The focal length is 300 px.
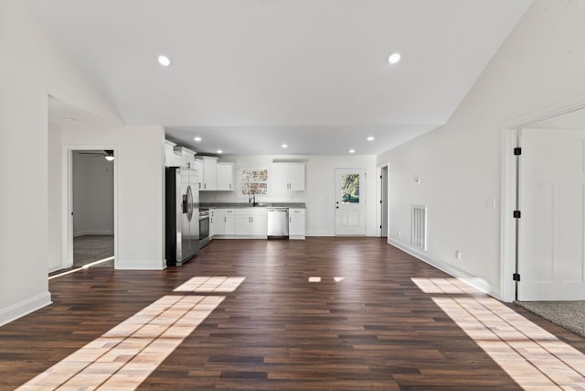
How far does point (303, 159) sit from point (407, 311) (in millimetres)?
6110

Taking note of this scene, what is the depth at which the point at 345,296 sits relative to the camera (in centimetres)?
357

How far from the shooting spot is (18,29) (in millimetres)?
2906

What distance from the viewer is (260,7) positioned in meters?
3.03

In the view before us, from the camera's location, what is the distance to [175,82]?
395 centimetres

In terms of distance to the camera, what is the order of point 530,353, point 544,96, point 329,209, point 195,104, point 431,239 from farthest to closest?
point 329,209, point 431,239, point 195,104, point 544,96, point 530,353

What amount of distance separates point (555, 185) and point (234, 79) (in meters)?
3.98

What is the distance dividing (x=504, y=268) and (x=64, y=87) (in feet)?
18.3

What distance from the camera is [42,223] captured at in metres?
3.24

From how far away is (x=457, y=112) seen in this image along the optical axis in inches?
170

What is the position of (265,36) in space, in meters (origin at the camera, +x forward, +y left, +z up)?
(3.31, 0.30, 1.78)

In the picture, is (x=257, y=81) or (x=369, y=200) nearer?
(x=257, y=81)

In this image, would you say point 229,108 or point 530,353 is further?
point 229,108

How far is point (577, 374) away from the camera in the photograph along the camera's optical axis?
79.2 inches

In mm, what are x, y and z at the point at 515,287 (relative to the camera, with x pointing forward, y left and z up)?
(3379, -2546, -1056)

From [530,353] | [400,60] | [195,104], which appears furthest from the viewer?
[195,104]

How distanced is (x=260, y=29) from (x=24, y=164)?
281 cm

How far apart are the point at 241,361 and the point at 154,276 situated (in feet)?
9.22

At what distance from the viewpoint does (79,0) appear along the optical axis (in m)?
2.99

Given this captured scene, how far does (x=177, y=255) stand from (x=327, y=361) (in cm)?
370

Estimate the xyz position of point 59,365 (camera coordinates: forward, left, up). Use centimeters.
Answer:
(211, 166, -122)

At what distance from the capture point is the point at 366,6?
299cm

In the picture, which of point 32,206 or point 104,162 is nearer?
point 32,206
